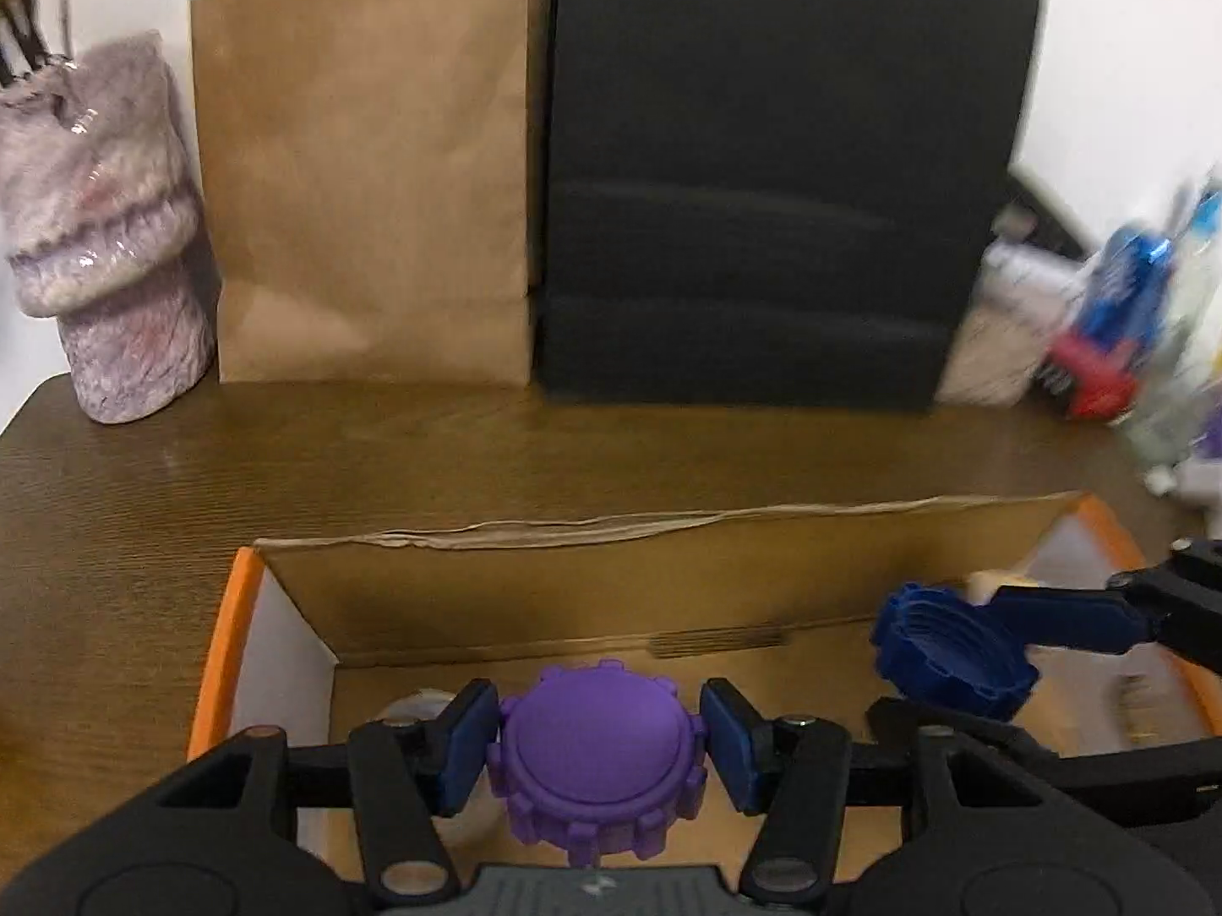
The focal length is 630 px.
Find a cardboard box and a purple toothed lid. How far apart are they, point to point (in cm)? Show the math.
Cardboard box: at (766, 597), depth ≈ 23.3 cm
Purple toothed lid: at (597, 761), depth ≈ 12.8 cm
Offset in the image plane ≈ 6.8 cm
Depth offset = 23.3 − 12.8 = 10.5 cm
Straight-line distance = √(offset in the image plane² + depth offset²) = √(6.8² + 10.5²) = 12.5 cm
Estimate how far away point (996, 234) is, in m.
0.291
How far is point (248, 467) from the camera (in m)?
0.298
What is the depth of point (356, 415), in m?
0.332
